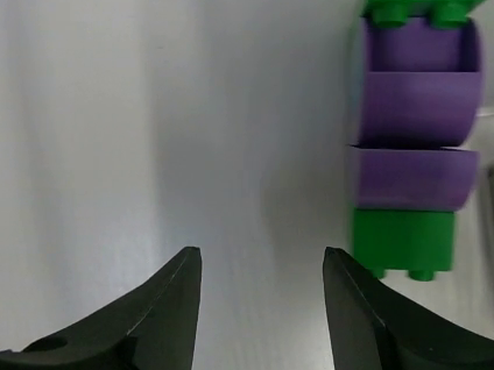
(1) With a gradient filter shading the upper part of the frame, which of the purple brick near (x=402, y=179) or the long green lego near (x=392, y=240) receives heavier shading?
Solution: The purple brick.
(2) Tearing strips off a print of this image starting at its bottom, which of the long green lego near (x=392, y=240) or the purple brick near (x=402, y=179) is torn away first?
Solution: The long green lego.
